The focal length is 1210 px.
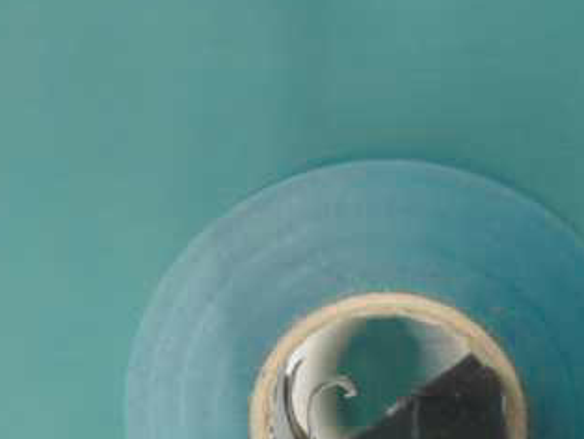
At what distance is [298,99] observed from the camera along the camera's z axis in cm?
24.3

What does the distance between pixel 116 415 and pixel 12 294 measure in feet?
0.10

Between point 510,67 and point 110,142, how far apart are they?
83mm

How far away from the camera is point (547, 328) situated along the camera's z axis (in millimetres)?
154

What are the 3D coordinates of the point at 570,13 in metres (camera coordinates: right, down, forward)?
(0.058, -0.043, 0.253)

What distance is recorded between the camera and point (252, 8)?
24.2 cm

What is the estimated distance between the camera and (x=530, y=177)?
25.1 cm

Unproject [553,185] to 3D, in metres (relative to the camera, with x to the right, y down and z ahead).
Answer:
(0.055, -0.007, 0.252)

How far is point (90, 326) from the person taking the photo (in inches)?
9.29

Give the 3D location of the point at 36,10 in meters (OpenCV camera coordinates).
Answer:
(-0.048, -0.039, 0.235)

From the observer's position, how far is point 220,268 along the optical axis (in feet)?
0.52

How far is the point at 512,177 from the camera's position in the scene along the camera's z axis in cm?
25.0

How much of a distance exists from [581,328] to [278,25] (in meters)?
0.11

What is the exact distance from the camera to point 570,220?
25.3cm

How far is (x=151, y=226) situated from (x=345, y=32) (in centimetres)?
5.4

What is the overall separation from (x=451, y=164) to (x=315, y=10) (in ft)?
0.14

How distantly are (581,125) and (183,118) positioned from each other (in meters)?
0.08

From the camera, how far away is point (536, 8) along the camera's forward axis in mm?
252
